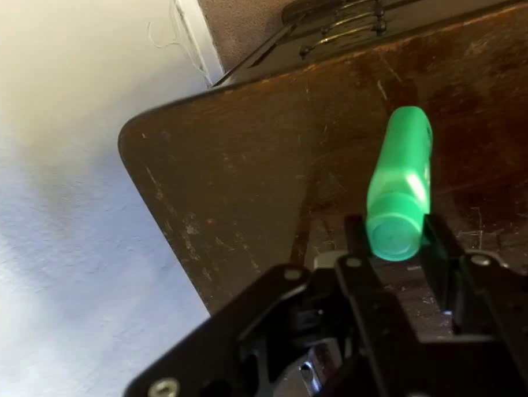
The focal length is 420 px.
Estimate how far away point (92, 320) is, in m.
0.570
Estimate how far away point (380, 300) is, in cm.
10.1
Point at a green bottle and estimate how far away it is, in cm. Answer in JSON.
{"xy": [399, 183], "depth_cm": 17.6}
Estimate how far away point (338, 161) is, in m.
0.301
